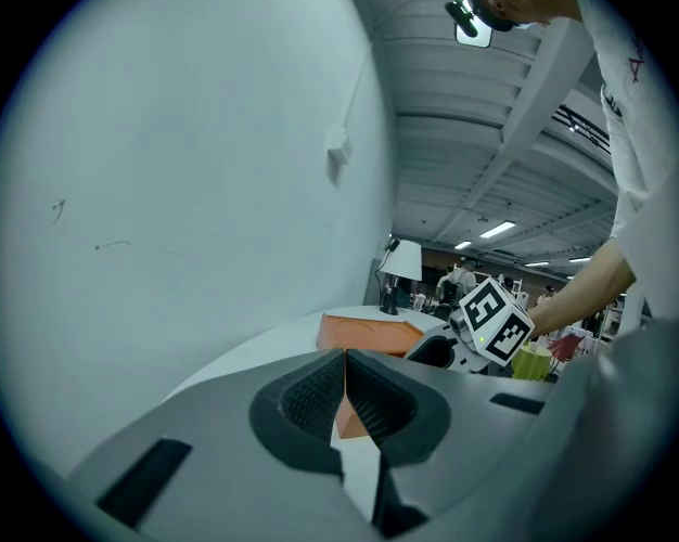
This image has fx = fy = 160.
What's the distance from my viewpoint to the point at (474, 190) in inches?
79.6 in.
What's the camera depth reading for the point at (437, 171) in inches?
81.0 in.
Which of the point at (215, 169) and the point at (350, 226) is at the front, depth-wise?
The point at (215, 169).
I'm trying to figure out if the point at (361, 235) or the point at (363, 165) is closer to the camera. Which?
The point at (363, 165).
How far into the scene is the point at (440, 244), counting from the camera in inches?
155.4 in.
